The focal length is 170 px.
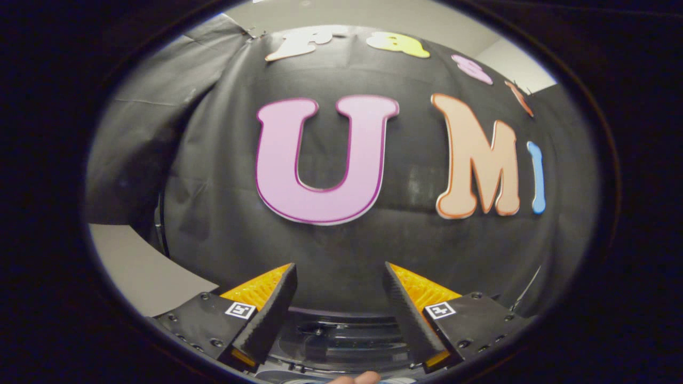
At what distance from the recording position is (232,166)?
347 mm

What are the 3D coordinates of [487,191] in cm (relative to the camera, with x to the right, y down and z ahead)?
(30.8, -2.0, 29.0)

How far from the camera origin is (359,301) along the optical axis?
0.334 metres

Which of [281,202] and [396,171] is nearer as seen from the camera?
[396,171]

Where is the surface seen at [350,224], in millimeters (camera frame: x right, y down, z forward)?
(7, 54, 324)

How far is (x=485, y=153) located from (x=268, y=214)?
0.502 m

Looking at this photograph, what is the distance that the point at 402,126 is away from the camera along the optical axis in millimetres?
304

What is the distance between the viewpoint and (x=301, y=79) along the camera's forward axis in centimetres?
32.2

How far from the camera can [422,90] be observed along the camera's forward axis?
0.305 meters

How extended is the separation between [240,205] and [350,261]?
0.282m

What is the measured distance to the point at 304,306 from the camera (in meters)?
0.343

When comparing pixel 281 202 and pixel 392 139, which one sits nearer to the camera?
pixel 392 139

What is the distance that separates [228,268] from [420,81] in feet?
2.426

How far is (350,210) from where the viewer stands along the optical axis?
320 millimetres

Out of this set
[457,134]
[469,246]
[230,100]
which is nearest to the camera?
[457,134]

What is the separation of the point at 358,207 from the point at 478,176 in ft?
0.865

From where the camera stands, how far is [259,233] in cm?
34.6

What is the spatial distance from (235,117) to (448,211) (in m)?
0.559

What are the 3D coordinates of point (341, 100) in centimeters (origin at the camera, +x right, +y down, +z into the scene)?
(-1.1, -23.6, 31.1)

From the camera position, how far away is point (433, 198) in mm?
305

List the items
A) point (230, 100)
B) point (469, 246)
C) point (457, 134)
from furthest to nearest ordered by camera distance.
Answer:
1. point (230, 100)
2. point (469, 246)
3. point (457, 134)

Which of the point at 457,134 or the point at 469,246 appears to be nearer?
the point at 457,134

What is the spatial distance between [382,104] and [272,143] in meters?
0.247
